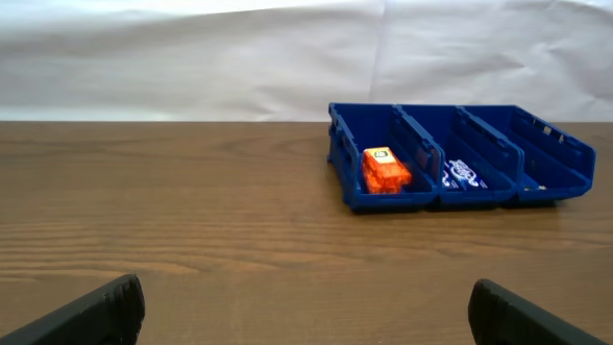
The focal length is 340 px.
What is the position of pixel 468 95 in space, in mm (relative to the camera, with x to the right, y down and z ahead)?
(303, -145, 637)

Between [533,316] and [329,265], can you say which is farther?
[329,265]

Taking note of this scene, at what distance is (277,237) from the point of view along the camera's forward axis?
358 mm

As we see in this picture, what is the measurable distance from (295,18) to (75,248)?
43.1cm

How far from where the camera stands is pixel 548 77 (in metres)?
0.641

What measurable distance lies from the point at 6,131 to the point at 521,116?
0.795 m

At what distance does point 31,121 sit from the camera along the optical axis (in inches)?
22.24

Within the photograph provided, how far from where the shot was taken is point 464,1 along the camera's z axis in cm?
54.6

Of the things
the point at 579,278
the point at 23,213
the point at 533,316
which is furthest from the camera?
the point at 23,213

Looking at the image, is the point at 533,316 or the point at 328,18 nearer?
the point at 533,316

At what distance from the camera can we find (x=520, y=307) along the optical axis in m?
0.075

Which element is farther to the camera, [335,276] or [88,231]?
[88,231]

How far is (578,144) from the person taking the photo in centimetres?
41.6

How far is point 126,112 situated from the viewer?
1.896 ft

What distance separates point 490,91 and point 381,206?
408mm

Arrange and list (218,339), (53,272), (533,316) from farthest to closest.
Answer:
1. (53,272)
2. (218,339)
3. (533,316)

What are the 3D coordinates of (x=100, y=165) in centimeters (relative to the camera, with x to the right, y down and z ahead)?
(-28.5, -1.0, 45.9)

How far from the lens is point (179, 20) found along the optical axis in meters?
0.512

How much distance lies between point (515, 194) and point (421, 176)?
0.111 metres

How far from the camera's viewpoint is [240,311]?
278 mm

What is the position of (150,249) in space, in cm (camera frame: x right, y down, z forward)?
(-15.5, 7.7, 33.1)

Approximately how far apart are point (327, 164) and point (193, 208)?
20.4cm

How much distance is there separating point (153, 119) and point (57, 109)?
15.7cm
